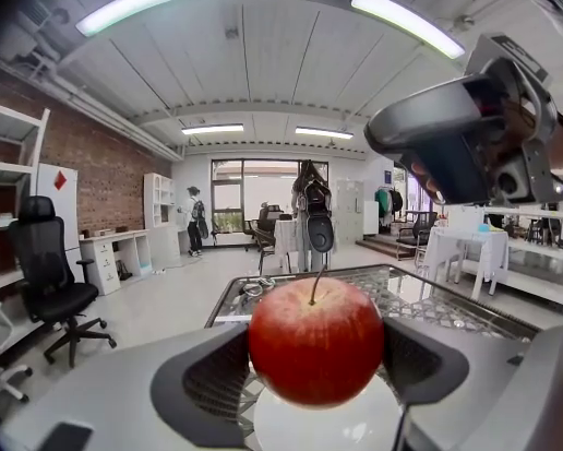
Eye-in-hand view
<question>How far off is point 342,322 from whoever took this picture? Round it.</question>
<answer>approximately 7 centimetres</answer>
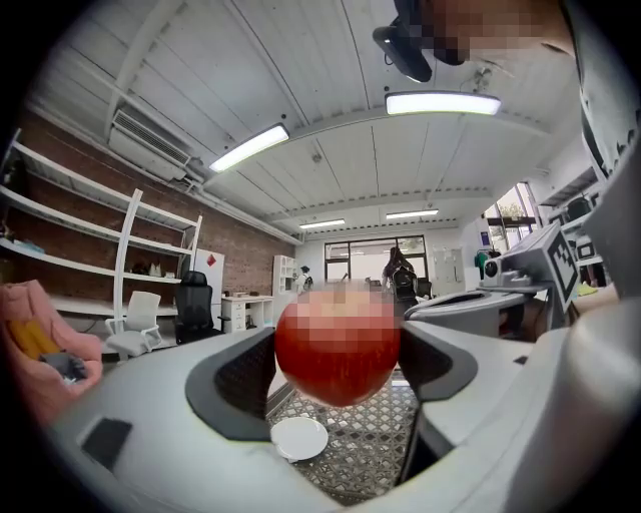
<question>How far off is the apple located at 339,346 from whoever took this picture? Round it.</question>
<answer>approximately 8 centimetres</answer>
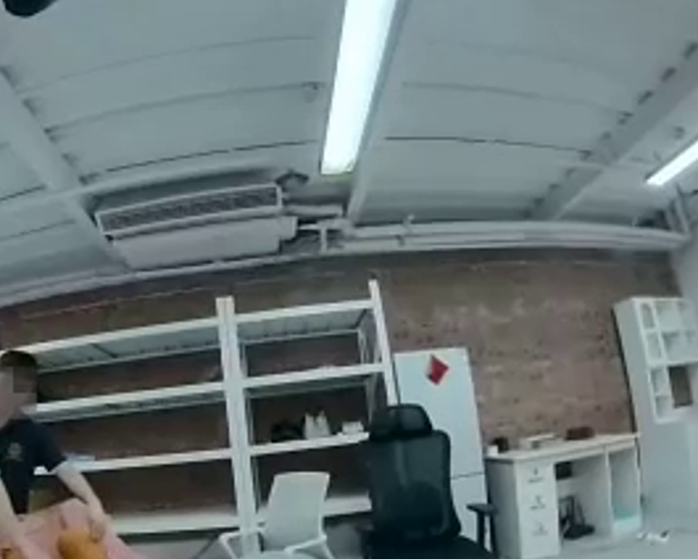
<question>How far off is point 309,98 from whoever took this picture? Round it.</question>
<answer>approximately 173 centimetres</answer>
